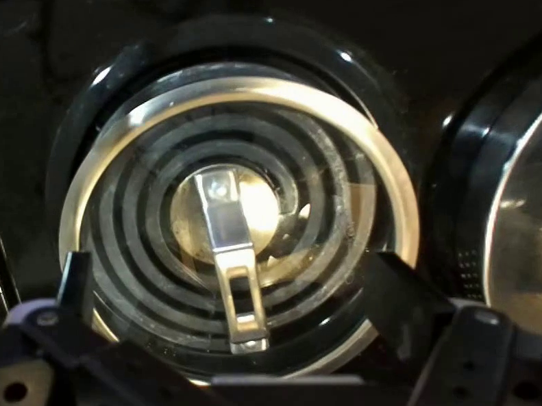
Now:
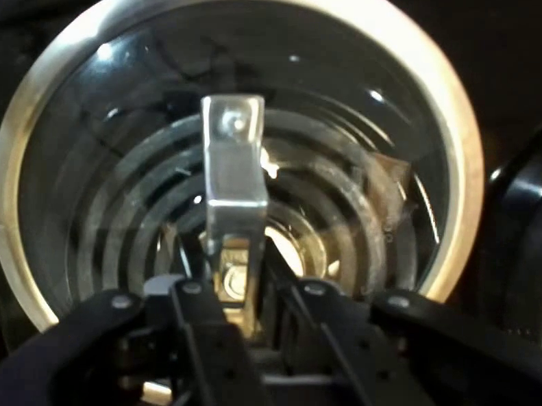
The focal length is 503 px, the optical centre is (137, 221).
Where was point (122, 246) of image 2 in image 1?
[117, 192]
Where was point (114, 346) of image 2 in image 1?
on the gripper
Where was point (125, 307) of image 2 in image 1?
on the gripper
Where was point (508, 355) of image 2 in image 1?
on the gripper
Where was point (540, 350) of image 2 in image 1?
on the gripper
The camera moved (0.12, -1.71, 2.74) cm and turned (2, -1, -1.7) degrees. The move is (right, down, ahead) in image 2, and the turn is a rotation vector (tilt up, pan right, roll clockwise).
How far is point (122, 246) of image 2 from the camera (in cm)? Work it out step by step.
Same point in image 1: (117, 192)
Lens distortion: small
Without the rotation = (117, 192) rotated by (-2, 1, 1.7) degrees = (126, 209)
Shift in y = 209 - 246 = -37 px
Pixels from centre = 209 - 221 = -12 px
Depth = (focal length · move down - pixels from centre · move ahead) / shift = (503 · (-1.71) - (-12) · 2.74) / (-37) = (-860.13 - (-32.88)) / (-37) = -827.25 / (-37) = 22.4 cm
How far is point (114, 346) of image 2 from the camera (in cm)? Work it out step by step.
Same point in image 1: it moves with the camera, so can't triangulate
Depth by eye ≈ 11.2 cm
